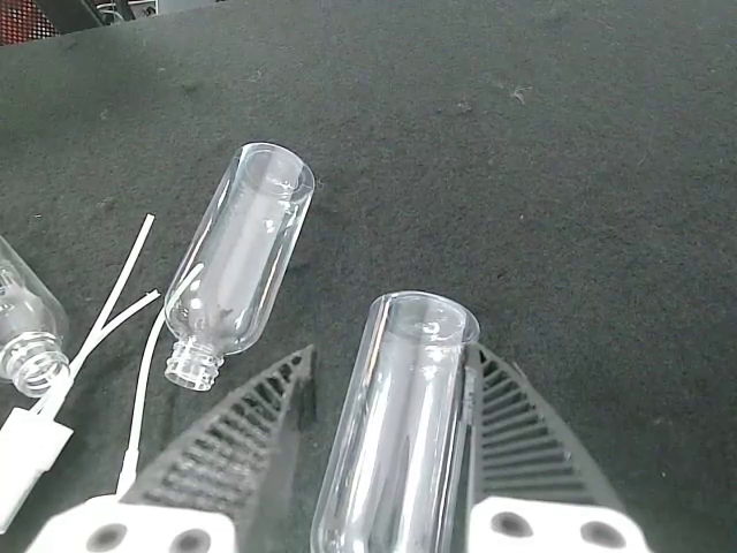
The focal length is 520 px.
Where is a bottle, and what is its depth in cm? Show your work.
Pixel: (247, 235)
Endpoints: (190, 247), (278, 289)
Apparent size = √((278 − 190)² + (289 − 247)²) = 98 px
Real size ≈ 4.1 cm
Distance from the camera = focal length × real size ÷ apparent size = 520 × 4.1 ÷ 98 = 21.8 cm
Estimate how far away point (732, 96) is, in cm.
25.1
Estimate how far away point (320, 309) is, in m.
0.221
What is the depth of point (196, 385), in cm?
20.2
